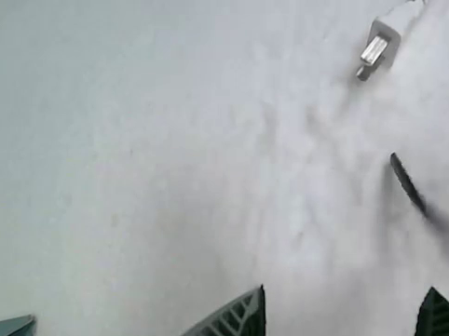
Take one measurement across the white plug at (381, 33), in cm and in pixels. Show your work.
Physical span ≈ 1.2 cm
Endpoints: (371, 27), (400, 43)
Span in pixels = √((400 − 371)² + (43 − 27)²) = 33 px
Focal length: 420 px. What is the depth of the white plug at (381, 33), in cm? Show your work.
Distance = focal length × physical span ÷ span in pixels = 420 × 1.2 ÷ 33 = 15.3 cm
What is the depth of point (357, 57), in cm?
17.1
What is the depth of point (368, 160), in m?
0.159
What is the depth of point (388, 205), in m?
0.152
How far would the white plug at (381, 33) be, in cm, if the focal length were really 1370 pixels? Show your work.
Distance = focal length × physical span ÷ span in pixels = 1370 × 1.2 ÷ 33 = 49.8 cm
